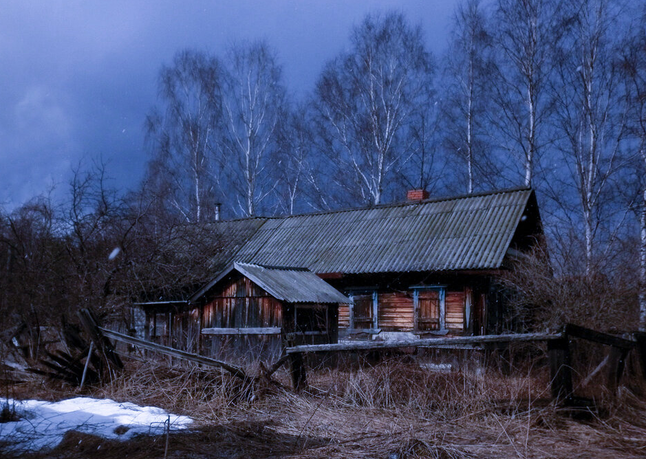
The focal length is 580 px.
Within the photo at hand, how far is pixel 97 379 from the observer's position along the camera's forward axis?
331 inches

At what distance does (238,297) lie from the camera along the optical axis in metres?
13.7

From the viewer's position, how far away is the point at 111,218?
15197mm

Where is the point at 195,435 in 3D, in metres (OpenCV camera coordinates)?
(-1.33, 2.15, 6.07)

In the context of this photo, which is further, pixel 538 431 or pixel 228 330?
pixel 228 330

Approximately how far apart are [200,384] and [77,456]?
7.39 feet

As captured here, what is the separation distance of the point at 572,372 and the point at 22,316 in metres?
8.71

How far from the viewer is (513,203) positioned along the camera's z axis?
16.5m

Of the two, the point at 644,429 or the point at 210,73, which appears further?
the point at 210,73

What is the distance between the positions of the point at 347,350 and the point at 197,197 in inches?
811

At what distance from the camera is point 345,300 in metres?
14.2

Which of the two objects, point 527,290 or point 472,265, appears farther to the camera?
point 472,265

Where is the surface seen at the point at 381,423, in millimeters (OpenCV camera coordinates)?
(623, 2071, 6179)

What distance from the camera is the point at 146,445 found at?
5.68 meters

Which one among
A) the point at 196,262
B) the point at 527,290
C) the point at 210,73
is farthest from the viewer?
the point at 210,73

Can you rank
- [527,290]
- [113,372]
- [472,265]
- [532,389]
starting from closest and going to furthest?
[532,389]
[113,372]
[527,290]
[472,265]

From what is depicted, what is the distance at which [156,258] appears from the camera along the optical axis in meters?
15.6

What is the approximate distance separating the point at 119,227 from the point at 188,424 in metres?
9.85

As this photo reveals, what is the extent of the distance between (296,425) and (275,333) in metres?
6.51

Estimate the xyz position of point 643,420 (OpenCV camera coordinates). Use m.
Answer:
(3.67, 2.18, 6.59)

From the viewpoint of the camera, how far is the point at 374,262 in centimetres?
1628

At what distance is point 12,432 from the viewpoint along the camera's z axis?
5961 mm

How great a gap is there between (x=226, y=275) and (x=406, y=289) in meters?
4.94
